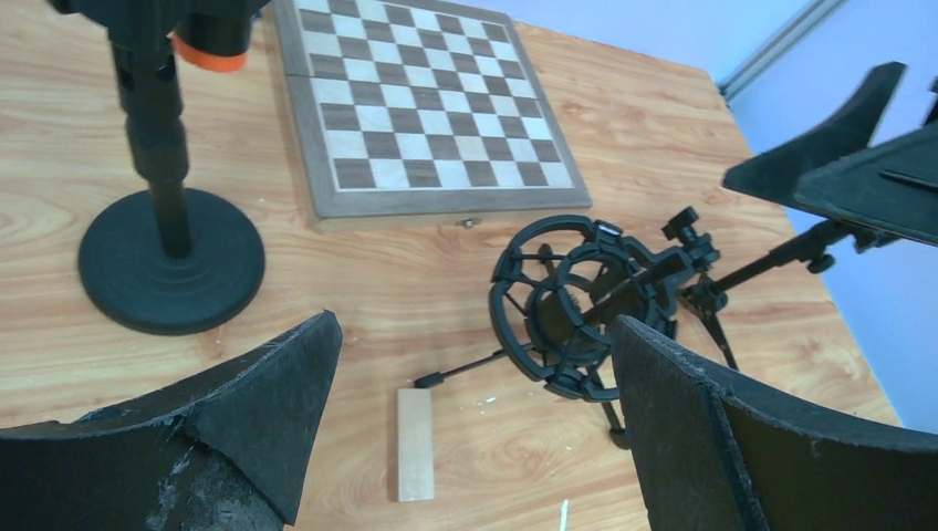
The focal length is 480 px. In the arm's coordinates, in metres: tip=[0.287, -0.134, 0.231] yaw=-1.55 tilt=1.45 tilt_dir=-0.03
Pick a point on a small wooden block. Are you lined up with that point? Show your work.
Small wooden block: at (415, 409)
Going straight down, the gripper lands at: (343, 453)
Gap right in the picture ≈ 0.044 m
Gap up in the picture ≈ 0.031 m
Picture right, in the arm's axes = (cos(yaw), sin(yaw)) = (cos(-1.55), sin(-1.55)) = (0.021, -1.000)
Picture up, in the arm's axes = (-sin(yaw), cos(yaw)) = (1.000, 0.021)
Move = gap right · picture right + gap up · picture up = 0.044 · (0.021, -1.000) + 0.031 · (1.000, 0.021) = (0.032, -0.043) m
Goal = tip + move = (0.287, -0.134) + (0.032, -0.043) = (0.319, -0.177) m
Distance to move = √(0.032² + (-0.043)²) = 0.054 m
Lined up (within 0.02 m)? 0.054 ≥ 0.02, so no
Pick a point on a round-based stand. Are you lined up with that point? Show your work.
Round-based stand: at (167, 295)
Going straight down, the gripper lands at: (343, 453)
Gap right in the picture ≈ -0.129 m
Gap up in the picture ≈ 0.082 m
Picture right, in the arm's axes = (cos(yaw), sin(yaw)) = (cos(-1.55), sin(-1.55)) = (0.021, -1.000)
Picture up, in the arm's axes = (-sin(yaw), cos(yaw)) = (1.000, 0.021)
Move = gap right · picture right + gap up · picture up = -0.129 · (0.021, -1.000) + 0.082 · (1.000, 0.021) = (0.079, 0.131) m
Goal = tip + move = (0.287, -0.134) + (0.079, 0.131) = (0.366, -0.003) m
Distance to move = √(0.079² + 0.131²) = 0.153 m
Lined up (within 0.02 m)? 0.153 ≥ 0.02, so no
